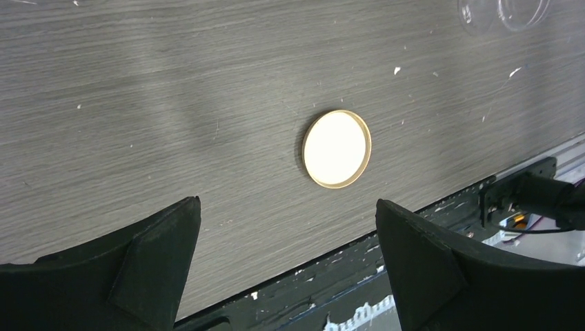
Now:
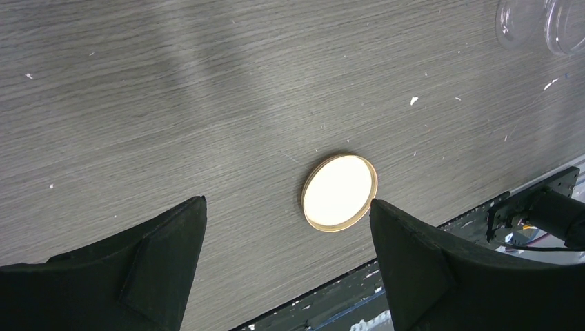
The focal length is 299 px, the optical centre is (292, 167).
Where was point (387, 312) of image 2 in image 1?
[391, 298]
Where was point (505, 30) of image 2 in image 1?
[468, 20]
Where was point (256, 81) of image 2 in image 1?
[262, 34]
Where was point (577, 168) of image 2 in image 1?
[554, 158]
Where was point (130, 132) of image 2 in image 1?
[152, 64]
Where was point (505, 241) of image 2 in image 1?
[500, 225]
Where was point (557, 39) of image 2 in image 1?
[510, 17]
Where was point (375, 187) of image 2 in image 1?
[369, 148]
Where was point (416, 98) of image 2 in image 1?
[398, 69]
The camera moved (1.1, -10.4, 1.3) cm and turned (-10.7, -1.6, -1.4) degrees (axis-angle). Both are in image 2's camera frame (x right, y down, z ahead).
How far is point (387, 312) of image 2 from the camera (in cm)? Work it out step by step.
Match in image 1: (391, 298)
Lens distortion: small
Without the rotation = (391, 298) rotated by (10.7, 1.6, 1.4) degrees = (392, 239)
Disparity in y = 239 − 312 = -73 px
Pixels from centre = 239 − 167 = 72 px
Depth = (focal length × move down − pixels from centre × move ahead) / disparity = (299 × (-10.4) − 72 × 1.3) / (-73) = (-3109.6 − 93.6) / (-73) = -3203.2 / (-73) = 43.9 cm
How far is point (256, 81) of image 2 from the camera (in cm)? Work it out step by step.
Match in image 1: (262, 34)
Lens distortion: small
Without the rotation = (262, 34) rotated by (10.7, 1.6, 1.4) degrees = (272, -40)
Disparity in y = -40 − 81 = -121 px
Pixels from centre = -40 − 167 = -207 px
Depth = (focal length × move down − pixels from centre × move ahead) / disparity = (299 × (-10.4) − (-207) × 1.3) / (-121) = (-3109.6 − (-269.1)) / (-121) = -2840.5 / (-121) = 23.5 cm
